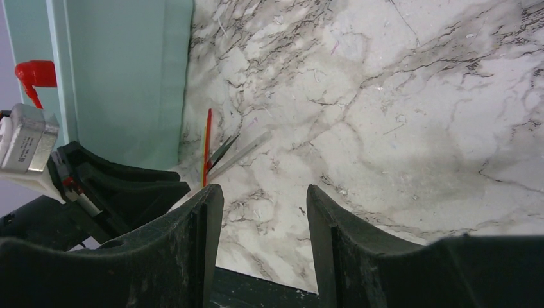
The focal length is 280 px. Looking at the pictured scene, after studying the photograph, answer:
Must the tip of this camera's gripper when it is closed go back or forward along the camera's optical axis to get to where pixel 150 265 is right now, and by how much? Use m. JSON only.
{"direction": "back", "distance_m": 0.085}

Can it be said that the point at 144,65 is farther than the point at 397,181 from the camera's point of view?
Yes

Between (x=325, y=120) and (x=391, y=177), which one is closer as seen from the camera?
(x=391, y=177)

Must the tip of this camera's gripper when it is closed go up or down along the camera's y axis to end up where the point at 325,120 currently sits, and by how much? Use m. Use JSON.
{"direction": "up", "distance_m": 0.049}

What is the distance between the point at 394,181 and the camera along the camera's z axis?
21.3cm

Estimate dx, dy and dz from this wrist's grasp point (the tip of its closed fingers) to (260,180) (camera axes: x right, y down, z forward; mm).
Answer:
(-10, 9, 164)

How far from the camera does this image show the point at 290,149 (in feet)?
0.901

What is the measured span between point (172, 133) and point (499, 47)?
1.159ft

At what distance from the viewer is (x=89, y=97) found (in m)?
0.266

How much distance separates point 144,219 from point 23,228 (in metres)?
0.096

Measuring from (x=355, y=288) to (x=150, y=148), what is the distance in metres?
0.352

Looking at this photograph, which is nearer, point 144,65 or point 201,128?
point 144,65

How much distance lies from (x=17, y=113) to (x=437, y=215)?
304 mm

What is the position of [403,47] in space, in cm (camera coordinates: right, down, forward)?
(8.9, -7.4, 18.9)

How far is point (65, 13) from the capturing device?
0.221m

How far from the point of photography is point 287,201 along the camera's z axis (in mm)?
293

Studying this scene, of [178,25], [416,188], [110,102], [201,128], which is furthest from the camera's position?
[201,128]

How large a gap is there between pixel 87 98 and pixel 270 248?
0.815 ft

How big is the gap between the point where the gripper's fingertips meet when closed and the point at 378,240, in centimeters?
8.2

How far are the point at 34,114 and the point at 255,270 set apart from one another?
28.0 cm

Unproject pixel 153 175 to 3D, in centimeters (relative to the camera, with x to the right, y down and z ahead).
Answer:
(-13.8, 2.3, 31.9)

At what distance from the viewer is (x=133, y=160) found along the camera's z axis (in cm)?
34.7

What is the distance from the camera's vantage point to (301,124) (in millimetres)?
259

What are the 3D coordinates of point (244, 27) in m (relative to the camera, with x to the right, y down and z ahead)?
(-0.029, -0.129, 0.280)

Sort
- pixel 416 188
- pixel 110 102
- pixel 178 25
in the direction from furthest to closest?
pixel 178 25
pixel 110 102
pixel 416 188

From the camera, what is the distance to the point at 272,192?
0.997ft

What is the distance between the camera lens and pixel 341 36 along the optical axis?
21.6 cm
